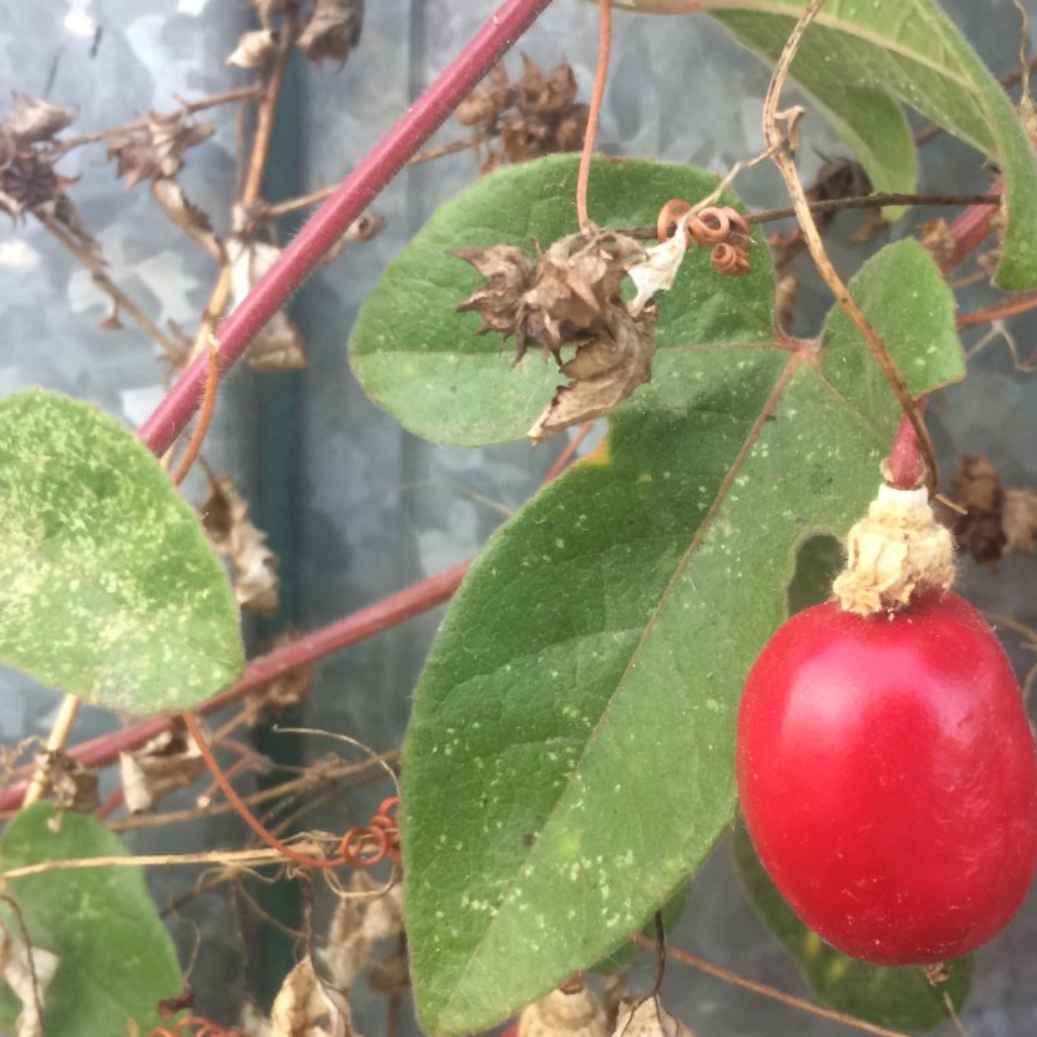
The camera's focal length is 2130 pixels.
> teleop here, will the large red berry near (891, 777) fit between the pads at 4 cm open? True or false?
true
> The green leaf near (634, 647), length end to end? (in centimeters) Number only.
7.8
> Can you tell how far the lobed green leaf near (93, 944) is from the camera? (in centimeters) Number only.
22.2
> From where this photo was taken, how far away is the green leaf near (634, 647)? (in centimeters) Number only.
18.4
